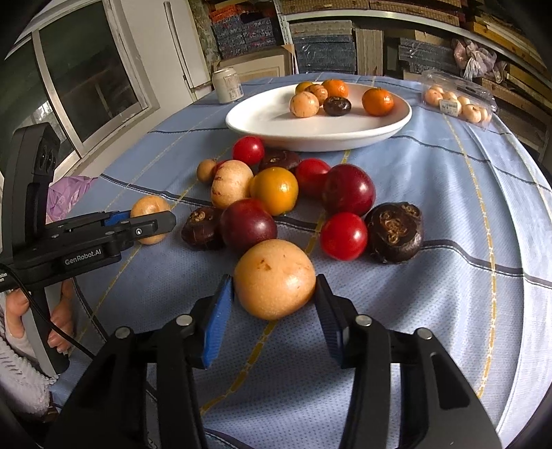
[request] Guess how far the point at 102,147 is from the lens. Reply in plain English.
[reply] Around 34.3 inches.
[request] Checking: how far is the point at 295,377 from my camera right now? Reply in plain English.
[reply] That's 3.6 inches.
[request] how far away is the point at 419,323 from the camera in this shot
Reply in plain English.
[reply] Close to 3.6 inches.
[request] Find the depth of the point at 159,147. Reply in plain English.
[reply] About 13.9 inches from the camera.
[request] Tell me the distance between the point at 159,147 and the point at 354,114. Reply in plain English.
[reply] ~13.9 inches
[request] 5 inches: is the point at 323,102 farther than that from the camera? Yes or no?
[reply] yes
